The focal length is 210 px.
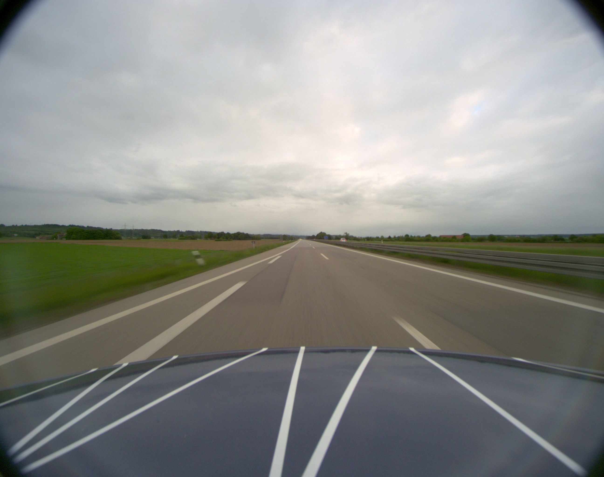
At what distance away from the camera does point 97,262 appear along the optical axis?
24900mm

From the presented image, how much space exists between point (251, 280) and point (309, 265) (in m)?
4.96

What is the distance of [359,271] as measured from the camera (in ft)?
33.4

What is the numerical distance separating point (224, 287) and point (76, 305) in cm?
362

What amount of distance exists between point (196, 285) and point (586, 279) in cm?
1153

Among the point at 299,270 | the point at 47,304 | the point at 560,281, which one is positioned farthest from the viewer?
the point at 299,270

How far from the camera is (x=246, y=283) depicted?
8.18m

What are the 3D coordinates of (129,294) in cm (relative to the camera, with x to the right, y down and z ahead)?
(-552, 171, 675)

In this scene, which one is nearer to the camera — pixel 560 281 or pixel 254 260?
pixel 560 281

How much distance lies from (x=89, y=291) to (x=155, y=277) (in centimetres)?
226

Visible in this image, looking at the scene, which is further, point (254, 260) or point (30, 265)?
point (30, 265)

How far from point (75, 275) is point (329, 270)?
67.5 ft

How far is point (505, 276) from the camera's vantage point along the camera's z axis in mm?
7467

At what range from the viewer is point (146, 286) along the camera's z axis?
7.86 m

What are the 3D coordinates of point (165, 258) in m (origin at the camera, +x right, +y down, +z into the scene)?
(-19.01, 2.42, 29.26)

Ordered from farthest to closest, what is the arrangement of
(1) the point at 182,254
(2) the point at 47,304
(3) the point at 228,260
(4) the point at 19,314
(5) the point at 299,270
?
(1) the point at 182,254 > (3) the point at 228,260 > (5) the point at 299,270 > (2) the point at 47,304 > (4) the point at 19,314

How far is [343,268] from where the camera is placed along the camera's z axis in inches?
439

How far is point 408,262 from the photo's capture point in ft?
43.7

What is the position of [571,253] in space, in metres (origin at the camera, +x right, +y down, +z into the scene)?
(23.61, 1.13, 18.66)

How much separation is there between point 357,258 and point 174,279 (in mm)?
12267

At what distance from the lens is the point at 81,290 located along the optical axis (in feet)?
19.4

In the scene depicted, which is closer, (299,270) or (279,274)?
(279,274)

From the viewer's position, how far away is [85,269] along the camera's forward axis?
67.7 feet
